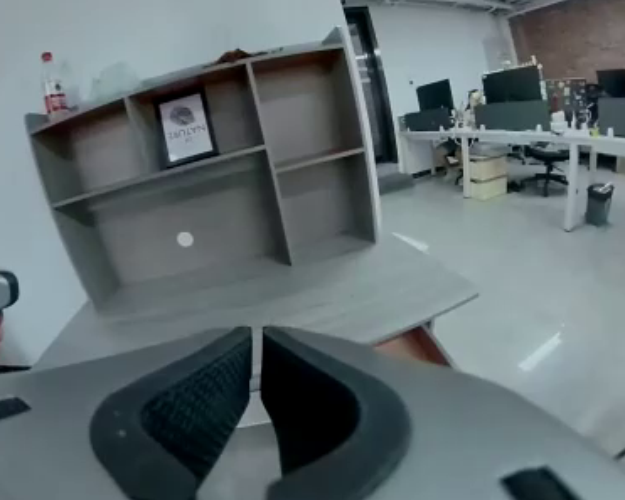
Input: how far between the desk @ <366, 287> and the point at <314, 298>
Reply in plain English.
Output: The desk @ <366, 287> and the point at <314, 298> are 0.123 m apart.
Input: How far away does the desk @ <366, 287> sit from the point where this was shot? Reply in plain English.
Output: Along the camera's viewing axis, the desk @ <366, 287> is 0.605 m out.
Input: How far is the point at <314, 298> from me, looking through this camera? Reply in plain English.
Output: The distance between the lens and the point at <314, 298> is 0.592 m.
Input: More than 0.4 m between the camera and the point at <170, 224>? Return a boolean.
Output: True
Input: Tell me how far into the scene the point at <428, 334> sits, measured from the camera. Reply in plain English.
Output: From the lens, the point at <428, 334> is about 0.560 m away.
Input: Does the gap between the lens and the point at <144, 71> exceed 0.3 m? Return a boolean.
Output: True
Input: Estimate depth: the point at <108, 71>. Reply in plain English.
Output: From the lens, the point at <108, 71> is about 0.404 m away.
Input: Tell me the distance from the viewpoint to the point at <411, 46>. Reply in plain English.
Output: Measured from the camera, the point at <411, 46> is 3.133 m away.
